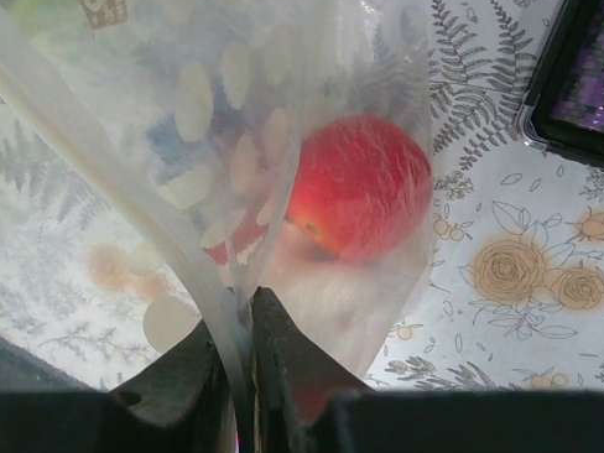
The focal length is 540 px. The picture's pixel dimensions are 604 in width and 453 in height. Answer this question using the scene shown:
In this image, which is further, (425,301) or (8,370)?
(8,370)

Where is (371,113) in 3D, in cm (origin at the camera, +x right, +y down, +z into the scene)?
(4.2, -6.9, 33.2)

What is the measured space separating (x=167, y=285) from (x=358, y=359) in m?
0.153

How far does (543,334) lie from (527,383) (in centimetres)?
3.5

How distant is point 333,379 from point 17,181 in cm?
41.7

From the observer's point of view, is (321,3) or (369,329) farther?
(369,329)

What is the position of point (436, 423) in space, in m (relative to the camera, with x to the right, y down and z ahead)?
(0.008, 0.012, 0.033)

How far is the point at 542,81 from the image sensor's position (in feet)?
0.940

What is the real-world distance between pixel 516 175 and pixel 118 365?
0.334 meters

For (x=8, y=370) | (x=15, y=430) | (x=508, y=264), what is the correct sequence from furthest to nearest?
1. (x=8, y=370)
2. (x=508, y=264)
3. (x=15, y=430)

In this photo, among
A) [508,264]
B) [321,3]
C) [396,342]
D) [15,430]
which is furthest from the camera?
[396,342]

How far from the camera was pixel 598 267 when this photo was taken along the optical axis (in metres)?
0.333

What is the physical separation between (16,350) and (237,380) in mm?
460

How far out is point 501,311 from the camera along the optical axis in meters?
0.352

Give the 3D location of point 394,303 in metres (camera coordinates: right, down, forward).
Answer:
(0.060, 0.051, 0.362)

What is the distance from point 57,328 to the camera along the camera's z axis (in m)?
0.442

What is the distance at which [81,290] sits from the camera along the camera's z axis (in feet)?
1.400

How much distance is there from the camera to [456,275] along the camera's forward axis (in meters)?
0.353

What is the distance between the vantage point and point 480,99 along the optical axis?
0.327 metres

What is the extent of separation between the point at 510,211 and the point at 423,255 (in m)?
0.058

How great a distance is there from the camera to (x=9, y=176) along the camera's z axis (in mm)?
420

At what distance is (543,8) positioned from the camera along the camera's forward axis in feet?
1.017

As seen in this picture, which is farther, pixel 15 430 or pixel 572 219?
pixel 572 219
